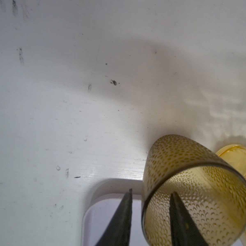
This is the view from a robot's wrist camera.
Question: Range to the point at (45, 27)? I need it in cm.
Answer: 13

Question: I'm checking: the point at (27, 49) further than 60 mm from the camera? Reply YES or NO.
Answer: YES

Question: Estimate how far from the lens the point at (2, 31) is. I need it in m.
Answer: 0.14

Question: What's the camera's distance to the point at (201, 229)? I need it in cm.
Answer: 10

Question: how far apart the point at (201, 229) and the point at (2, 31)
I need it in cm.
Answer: 23

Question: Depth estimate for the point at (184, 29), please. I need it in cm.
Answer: 12

